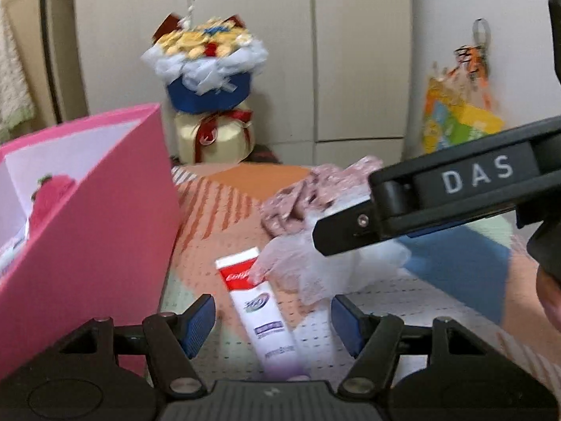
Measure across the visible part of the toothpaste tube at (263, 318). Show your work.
Physical span: about 2.3 cm
Edges: (244, 326), (280, 312)
Apparent span = sqrt((280 - 244)^2 + (326 - 312)^2) = 39 px
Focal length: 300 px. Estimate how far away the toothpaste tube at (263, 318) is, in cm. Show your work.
Depth = focal length * physical span / apparent span = 300 * 2.3 / 39 = 17.7 cm
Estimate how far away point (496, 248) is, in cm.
22.9
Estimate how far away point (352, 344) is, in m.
0.109
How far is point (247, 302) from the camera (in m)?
0.182
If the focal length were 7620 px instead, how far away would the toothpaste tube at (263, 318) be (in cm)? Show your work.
Depth = focal length * physical span / apparent span = 7620 * 2.3 / 39 = 449.4 cm
